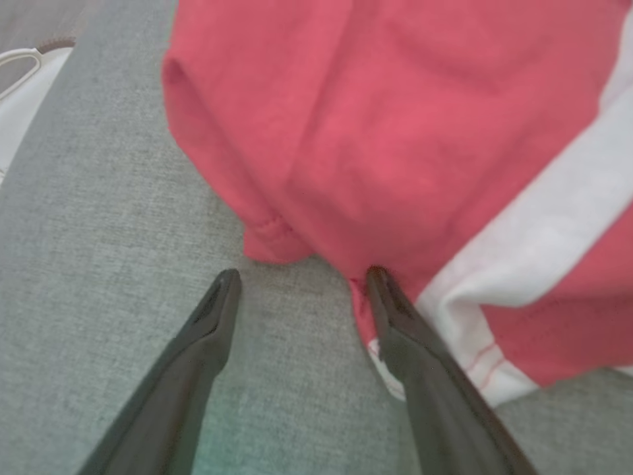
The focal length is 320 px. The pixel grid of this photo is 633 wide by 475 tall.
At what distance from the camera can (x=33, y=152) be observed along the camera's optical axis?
0.417 ft

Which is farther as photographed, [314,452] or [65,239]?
[65,239]

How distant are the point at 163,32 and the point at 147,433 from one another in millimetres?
155

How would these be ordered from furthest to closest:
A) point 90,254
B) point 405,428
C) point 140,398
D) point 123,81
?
1. point 123,81
2. point 90,254
3. point 405,428
4. point 140,398

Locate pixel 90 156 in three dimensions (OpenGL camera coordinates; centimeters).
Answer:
(-8.9, 3.2, -12.3)

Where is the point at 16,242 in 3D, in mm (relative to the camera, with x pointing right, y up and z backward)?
(-114, -2, -114)

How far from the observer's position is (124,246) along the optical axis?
0.357 feet

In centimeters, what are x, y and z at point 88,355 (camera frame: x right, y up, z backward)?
(-7.5, -3.9, -9.9)

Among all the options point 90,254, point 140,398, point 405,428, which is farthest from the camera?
point 90,254

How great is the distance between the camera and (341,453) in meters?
0.09

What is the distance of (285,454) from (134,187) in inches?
4.04

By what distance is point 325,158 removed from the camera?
0.241ft

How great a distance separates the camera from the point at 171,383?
0.06 metres

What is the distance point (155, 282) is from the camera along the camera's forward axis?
0.341 feet

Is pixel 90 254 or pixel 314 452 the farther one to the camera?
pixel 90 254

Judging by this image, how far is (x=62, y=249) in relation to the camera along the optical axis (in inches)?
4.36

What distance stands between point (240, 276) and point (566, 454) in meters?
0.10

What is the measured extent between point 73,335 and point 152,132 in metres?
0.08

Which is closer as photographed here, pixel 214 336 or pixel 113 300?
pixel 214 336

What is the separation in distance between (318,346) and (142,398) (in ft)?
0.16

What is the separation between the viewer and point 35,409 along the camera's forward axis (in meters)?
0.10

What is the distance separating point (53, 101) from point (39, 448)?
13.8 centimetres

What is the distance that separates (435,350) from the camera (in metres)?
0.07
